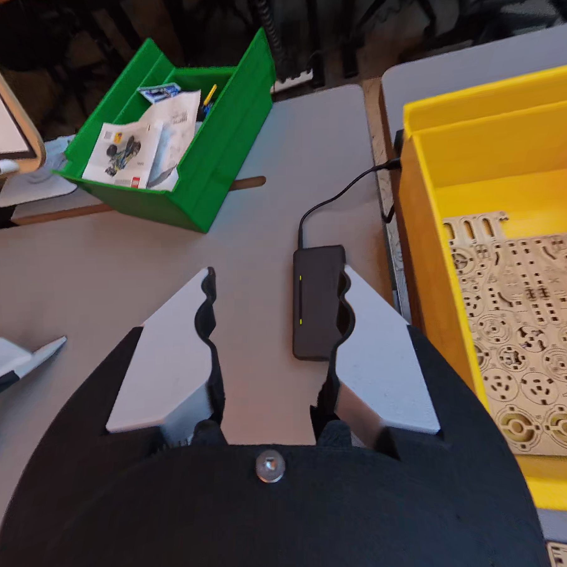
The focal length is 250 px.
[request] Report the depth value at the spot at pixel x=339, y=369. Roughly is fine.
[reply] roughly 7 cm
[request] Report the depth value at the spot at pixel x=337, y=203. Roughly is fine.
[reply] roughly 33 cm
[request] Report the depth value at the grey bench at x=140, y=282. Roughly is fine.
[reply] roughly 36 cm
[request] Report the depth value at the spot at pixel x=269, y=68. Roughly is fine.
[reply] roughly 39 cm
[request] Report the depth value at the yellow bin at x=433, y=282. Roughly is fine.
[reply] roughly 20 cm
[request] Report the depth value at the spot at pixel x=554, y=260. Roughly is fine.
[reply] roughly 24 cm
